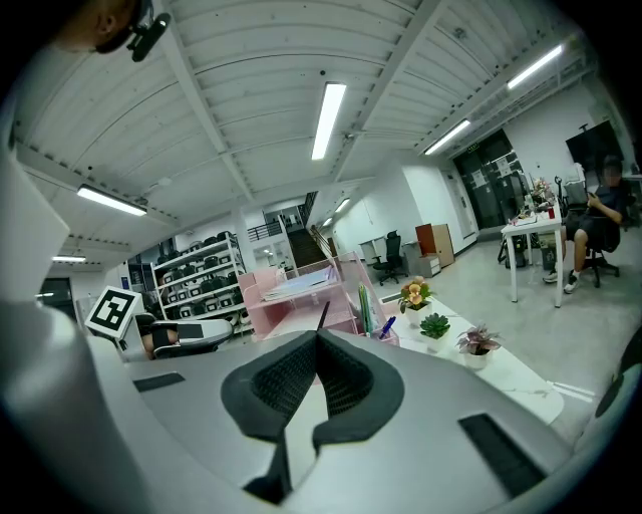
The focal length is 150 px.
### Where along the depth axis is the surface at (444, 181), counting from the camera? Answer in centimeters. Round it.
Around 316 centimeters.

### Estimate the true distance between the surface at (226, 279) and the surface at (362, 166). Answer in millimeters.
About 4021 millimeters apart.

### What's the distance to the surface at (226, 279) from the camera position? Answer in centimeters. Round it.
Around 272 centimeters.

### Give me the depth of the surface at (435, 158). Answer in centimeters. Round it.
The depth is 317 centimeters.

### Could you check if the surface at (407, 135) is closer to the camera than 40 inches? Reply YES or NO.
NO

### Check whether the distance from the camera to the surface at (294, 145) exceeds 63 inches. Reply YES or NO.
YES

